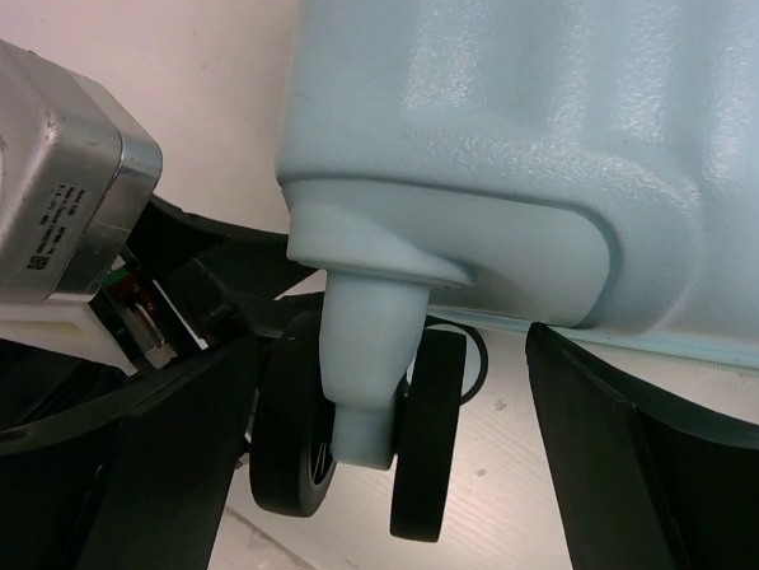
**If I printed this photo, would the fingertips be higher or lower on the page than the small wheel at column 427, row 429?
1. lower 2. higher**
2

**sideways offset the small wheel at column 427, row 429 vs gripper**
Right: 10 millimeters.

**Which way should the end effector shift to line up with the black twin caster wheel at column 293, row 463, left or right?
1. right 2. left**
2

